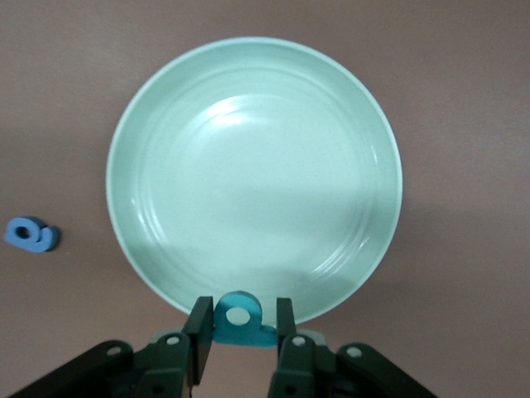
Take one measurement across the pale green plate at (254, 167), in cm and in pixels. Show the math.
Actual span ≈ 19.7 cm
Opposite edges: (109, 158), (400, 199)
Apparent span = √((400 - 109)² + (199 - 158)²) = 294 px
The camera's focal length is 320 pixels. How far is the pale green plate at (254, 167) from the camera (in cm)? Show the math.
Distance = focal length × actual span / apparent span = 320 × 19.7 / 294 = 21.4 cm
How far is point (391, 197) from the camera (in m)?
0.221
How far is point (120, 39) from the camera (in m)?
0.221
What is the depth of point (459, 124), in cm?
23.6
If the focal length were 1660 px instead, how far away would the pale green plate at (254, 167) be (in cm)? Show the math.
Distance = focal length × actual span / apparent span = 1660 × 19.7 / 294 = 111.2 cm
